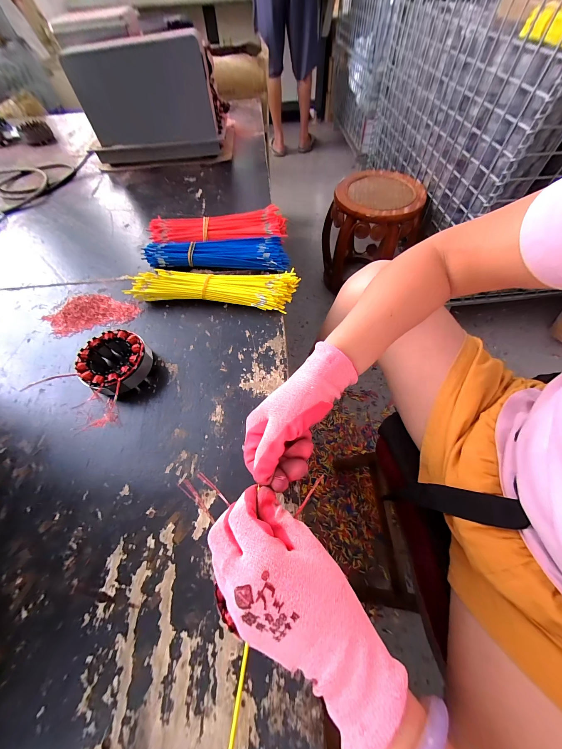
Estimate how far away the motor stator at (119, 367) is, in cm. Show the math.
Edge pixels: (75, 363), (153, 363)
True size ≈ 10.8 cm
Size in the image = 153 - 75 = 78 px
Focal length ≈ 260 px
Depth = focal length × true size / size in the image = 260 × 10.8 / 78 = 36.0 cm
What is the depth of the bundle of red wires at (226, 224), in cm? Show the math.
Edge pixels: (148, 227), (286, 220)
True size ≈ 26.7 cm
Size in the image = √((286 - 148)² + (227 - 220)²) = 138 px
Depth = focal length × true size / size in the image = 260 × 26.7 / 138 = 50.3 cm
